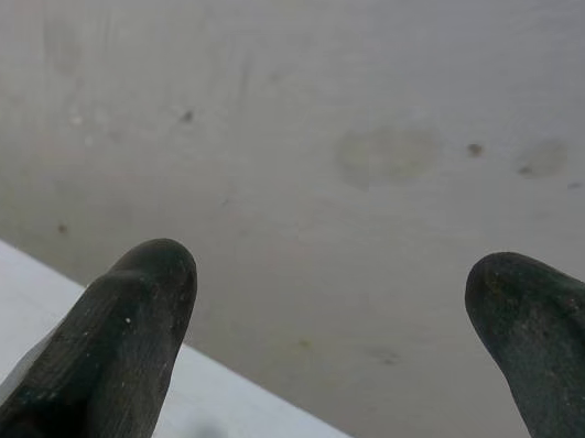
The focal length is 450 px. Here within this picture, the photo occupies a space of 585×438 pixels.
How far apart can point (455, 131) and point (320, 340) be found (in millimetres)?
212

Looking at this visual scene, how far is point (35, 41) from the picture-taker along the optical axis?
0.45 metres

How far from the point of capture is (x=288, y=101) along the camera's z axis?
1.105 feet

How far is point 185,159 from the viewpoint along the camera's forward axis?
1.321 ft

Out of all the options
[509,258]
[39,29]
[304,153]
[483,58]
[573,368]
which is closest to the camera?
[573,368]

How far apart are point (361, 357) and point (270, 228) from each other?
0.14 metres

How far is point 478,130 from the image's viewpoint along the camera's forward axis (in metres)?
0.28

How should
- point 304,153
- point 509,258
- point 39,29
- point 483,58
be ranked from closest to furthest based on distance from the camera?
point 509,258
point 483,58
point 304,153
point 39,29

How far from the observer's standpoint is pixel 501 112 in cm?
27.2

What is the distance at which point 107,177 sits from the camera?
463 mm

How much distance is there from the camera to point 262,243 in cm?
39.0

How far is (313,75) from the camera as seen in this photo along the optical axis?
32.1 centimetres

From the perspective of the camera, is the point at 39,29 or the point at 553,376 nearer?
the point at 553,376

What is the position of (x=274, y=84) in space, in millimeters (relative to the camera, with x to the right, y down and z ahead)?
(-13, -101, 338)

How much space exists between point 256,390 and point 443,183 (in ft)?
0.60

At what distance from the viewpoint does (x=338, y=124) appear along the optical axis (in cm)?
32.4

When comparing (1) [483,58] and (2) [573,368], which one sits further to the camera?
(1) [483,58]

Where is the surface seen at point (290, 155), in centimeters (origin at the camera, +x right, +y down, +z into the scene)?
(-0.1, -4.9, 35.0)

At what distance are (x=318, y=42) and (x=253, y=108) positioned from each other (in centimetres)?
7.3

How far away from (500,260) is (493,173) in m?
0.21

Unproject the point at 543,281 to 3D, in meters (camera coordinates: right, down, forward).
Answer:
(0.046, 0.011, 0.080)

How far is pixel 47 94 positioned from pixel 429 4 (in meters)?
0.39
